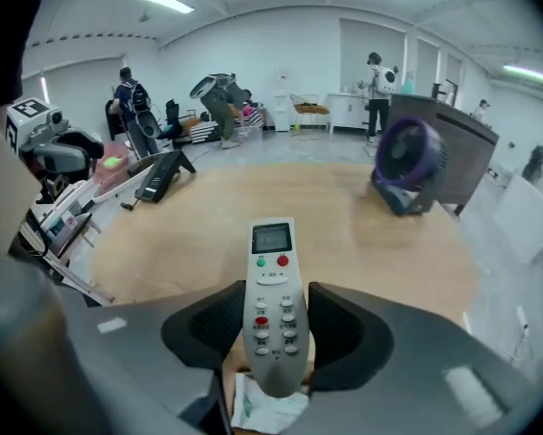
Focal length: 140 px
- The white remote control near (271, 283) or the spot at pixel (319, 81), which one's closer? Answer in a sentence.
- Checking the spot at pixel (319, 81) against the white remote control near (271, 283), the one with less depth is the white remote control near (271, 283).
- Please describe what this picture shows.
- A gripper holds a pale remote control in front of a wooden-topped table in a bright room, where several people and various pieces of equipment are visible in the background.
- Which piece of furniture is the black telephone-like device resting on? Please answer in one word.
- Table
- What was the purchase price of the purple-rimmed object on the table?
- The photo cannot show that.
